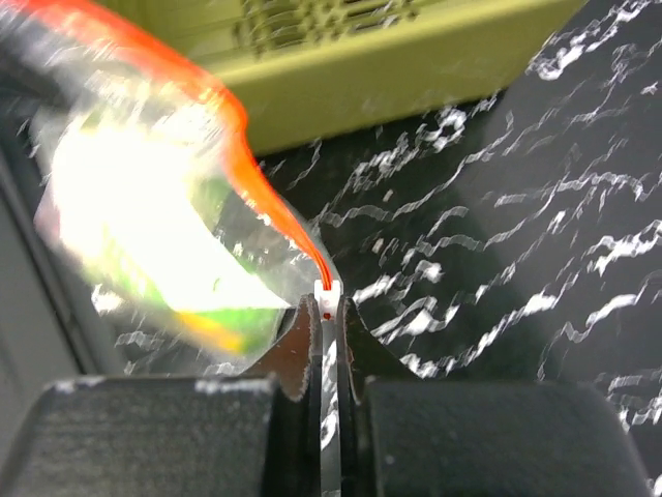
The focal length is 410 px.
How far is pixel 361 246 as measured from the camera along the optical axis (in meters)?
0.378

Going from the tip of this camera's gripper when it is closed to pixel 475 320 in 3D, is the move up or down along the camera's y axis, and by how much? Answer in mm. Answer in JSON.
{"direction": "down", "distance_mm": 42}

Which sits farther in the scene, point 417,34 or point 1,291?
point 1,291

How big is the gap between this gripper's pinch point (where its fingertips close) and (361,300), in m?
0.224

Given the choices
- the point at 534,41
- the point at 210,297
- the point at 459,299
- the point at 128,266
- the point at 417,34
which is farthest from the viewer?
the point at 459,299

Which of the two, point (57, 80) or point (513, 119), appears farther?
point (513, 119)

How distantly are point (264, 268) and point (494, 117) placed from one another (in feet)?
1.055

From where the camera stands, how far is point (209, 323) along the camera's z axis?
0.635 feet

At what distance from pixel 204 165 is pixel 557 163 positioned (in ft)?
1.133

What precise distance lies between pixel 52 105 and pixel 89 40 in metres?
0.039

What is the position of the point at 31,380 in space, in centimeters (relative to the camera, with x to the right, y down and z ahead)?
(-27.7, 11.7, 36.6)

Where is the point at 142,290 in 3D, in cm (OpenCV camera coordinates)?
(-10.1, 2.0, 21.1)

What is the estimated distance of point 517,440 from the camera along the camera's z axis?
0.030 m

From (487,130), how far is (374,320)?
213mm

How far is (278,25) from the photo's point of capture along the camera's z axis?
1.286ft

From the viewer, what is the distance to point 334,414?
4.3cm

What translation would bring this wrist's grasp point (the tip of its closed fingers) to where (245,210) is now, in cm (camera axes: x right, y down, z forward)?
(-3.6, -3.7, 2.0)

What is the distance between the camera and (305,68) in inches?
9.16

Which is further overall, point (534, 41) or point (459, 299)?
point (459, 299)

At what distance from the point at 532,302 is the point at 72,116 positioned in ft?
1.222

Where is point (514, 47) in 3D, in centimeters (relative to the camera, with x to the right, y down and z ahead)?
(12.8, -14.7, 28.7)

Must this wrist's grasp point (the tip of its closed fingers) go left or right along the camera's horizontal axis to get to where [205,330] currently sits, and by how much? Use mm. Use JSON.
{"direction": "left", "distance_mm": 62}

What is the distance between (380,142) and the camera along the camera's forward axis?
392 millimetres

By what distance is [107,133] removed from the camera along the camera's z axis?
0.657ft

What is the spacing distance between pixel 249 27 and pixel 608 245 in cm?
39.9

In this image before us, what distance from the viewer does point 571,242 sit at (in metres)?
0.374

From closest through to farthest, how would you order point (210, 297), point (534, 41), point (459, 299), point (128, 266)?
1. point (210, 297)
2. point (128, 266)
3. point (534, 41)
4. point (459, 299)
